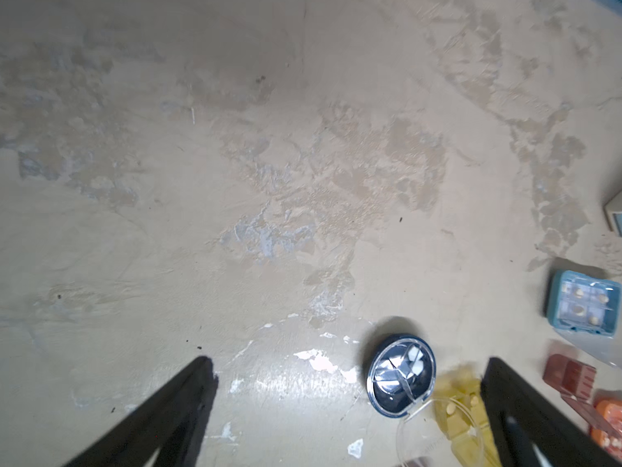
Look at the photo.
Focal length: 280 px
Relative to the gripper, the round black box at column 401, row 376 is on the right.
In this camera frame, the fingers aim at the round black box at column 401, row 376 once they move down.
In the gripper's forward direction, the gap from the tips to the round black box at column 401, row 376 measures 10.9 centimetres.
